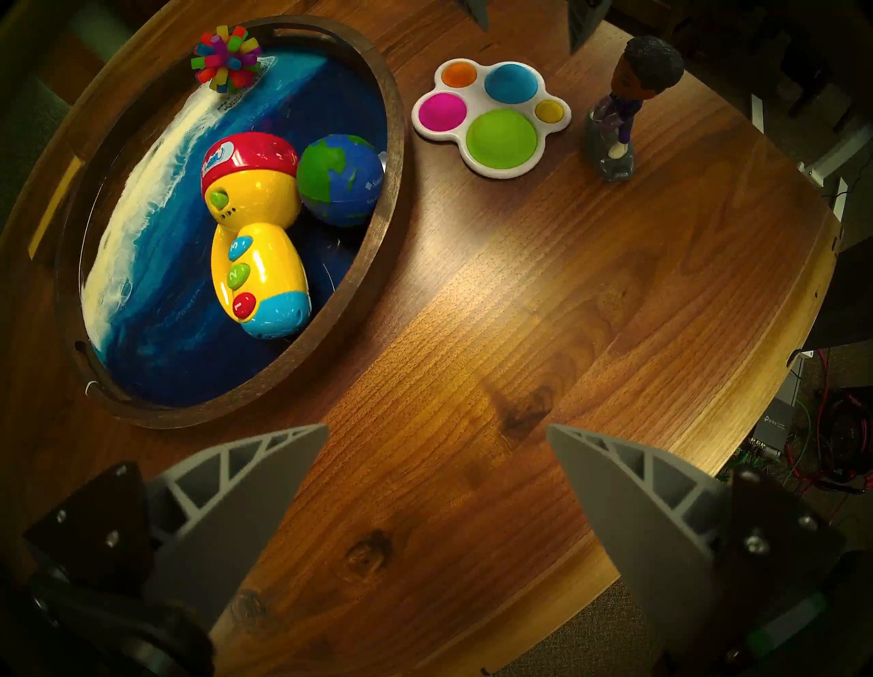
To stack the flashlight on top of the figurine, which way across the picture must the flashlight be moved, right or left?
right

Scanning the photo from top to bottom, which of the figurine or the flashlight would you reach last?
the flashlight

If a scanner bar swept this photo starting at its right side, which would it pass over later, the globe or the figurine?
the globe

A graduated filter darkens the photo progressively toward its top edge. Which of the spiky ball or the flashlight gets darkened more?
the spiky ball

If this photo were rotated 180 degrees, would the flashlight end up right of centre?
yes

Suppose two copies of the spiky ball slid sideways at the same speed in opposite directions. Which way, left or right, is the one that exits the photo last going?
right

